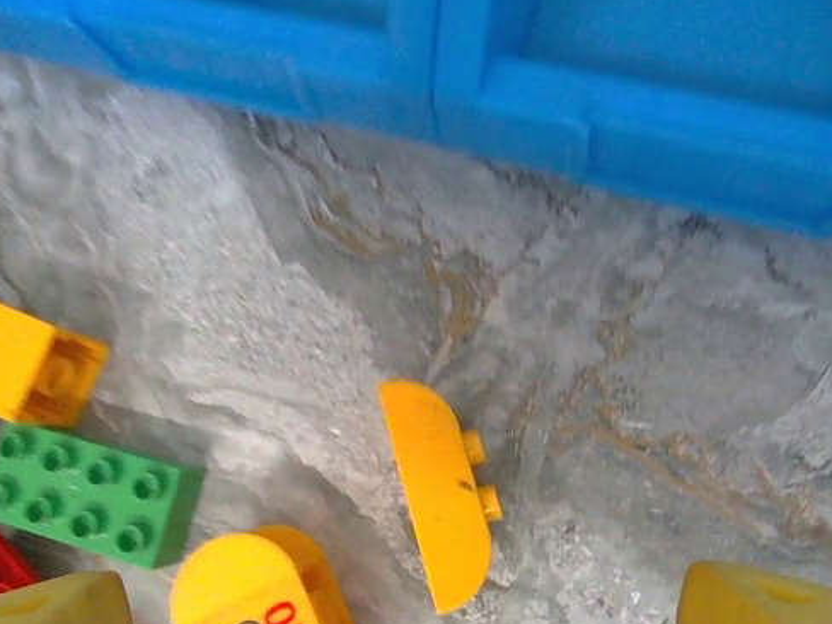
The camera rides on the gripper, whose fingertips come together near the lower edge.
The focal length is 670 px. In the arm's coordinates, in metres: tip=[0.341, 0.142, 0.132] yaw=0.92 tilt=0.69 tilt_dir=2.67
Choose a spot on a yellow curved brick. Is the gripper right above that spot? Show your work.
Yellow curved brick: at (433, 491)
Where the gripper would land: (450, 556)
Gap right in the image ≈ -0.004 m
Gap up in the image ≈ 0.017 m
Image right, in the arm's axes = (cos(yaw), sin(yaw)) = (cos(0.92), sin(0.92)) = (0.606, 0.796)
Image up, in the arm's axes = (-sin(yaw), cos(yaw)) = (-0.796, 0.606)
Move = gap right × image right + gap up × image up = -0.004 × (0.606, 0.796) + 0.017 × (-0.796, 0.606) = (-0.016, 0.007) m
New position = tip + move = (0.341, 0.142) + (-0.016, 0.007) = (0.325, 0.149) m
Length of the move = √((-0.016)² + 0.007²) = 0.017 m
Lined up (within 0.02 m)? 0.017 < 0.02, so yes
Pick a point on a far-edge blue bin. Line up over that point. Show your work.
Far-edge blue bin: at (447, 92)
Where the gripper would land: (450, 556)
Gap right in the image ≈ 0.005 m
Gap up in the image ≈ 0.117 m
Image right, in the arm's axes = (cos(yaw), sin(yaw)) = (cos(0.92), sin(0.92)) = (0.606, 0.796)
Image up, in the arm's axes = (-sin(yaw), cos(yaw)) = (-0.796, 0.606)
Move = gap right × image right + gap up × image up = 0.005 × (0.606, 0.796) + 0.117 × (-0.796, 0.606) = (-0.090, 0.075) m
New position = tip + move = (0.341, 0.142) + (-0.090, 0.075) = (0.251, 0.217) m
Length of the move = √((-0.090)² + 0.075²) = 0.117 m
Already lined up (within 0.02 m)? 0.117 ≥ 0.02, so no
